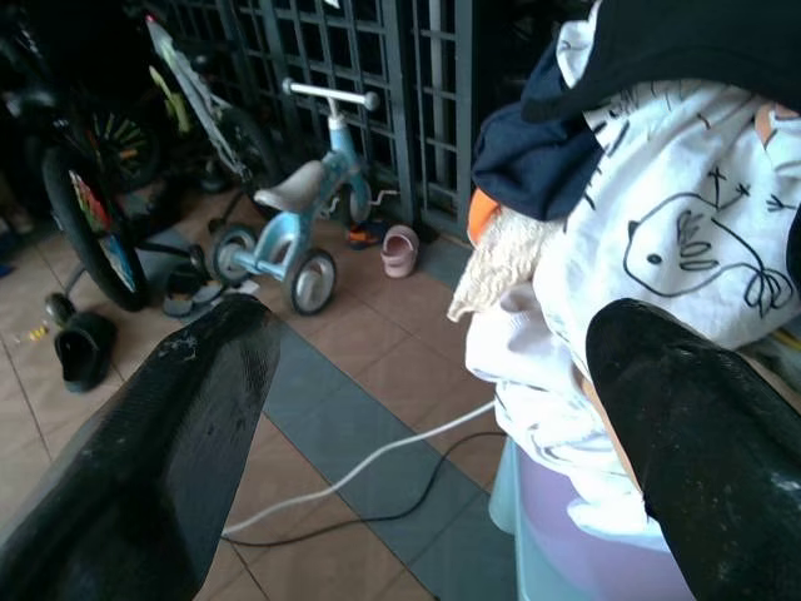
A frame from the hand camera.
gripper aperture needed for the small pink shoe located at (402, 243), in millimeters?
99 mm
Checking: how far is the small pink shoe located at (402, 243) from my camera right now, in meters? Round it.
1.41 m
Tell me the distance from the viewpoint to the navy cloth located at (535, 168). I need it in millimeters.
301 mm
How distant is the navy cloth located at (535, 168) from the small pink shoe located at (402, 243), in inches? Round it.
44 in
